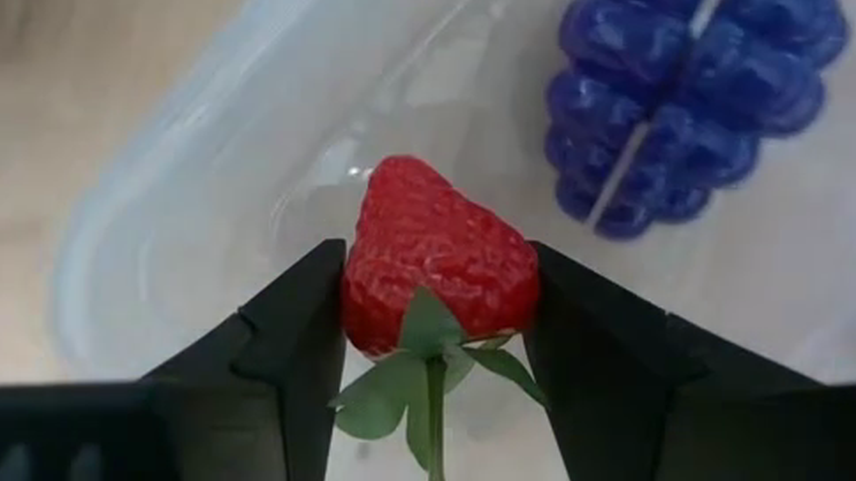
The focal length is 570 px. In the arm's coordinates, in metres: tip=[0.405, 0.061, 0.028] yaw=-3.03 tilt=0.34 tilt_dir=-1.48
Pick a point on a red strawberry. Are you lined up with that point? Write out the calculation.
Red strawberry: at (434, 259)
Going straight down, the gripper lands at: (439, 271)
Offset right in the image ≈ -0.003 m
Offset up in the image ≈ 0.006 m
Image right, in the arm's axes = (cos(yaw), sin(yaw)) = (cos(-3.03), sin(-3.03)) = (-0.994, -0.111)
Image up, in the arm's axes = (-sin(yaw), cos(yaw)) = (0.111, -0.994)
Move = offset right * image right + offset up * image up = -0.003 * (-0.994, -0.111) + 0.006 * (0.111, -0.994) = (0.004, -0.006) m
New position = tip + move = (0.405, 0.061) + (0.004, -0.006) = (0.409, 0.055) m
Length of the move = sqrt(0.004^2 + (-0.006)^2) = 0.007 m
Lined up (within 0.02 m)? 0.007 < 0.02, so yes
